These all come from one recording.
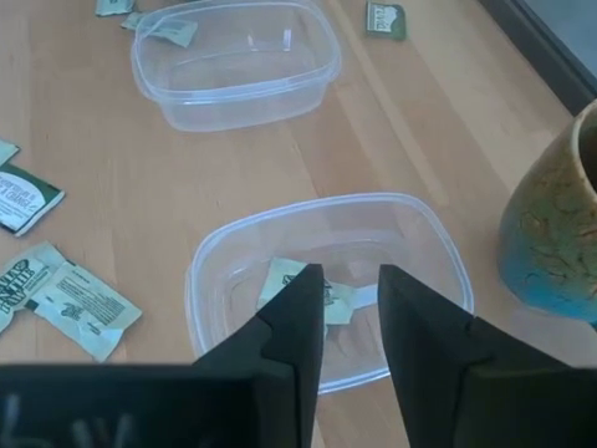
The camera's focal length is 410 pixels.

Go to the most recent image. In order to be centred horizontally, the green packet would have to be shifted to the right.
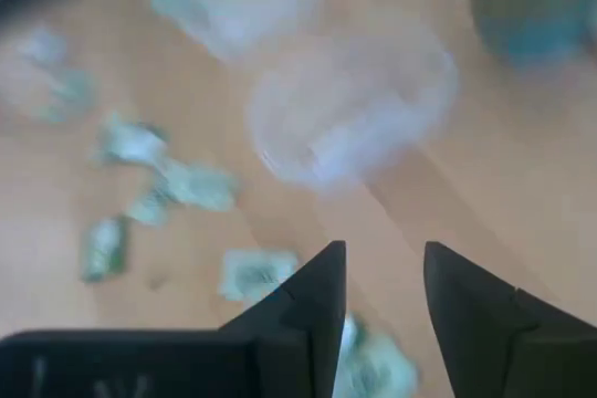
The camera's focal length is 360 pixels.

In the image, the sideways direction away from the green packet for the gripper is right.
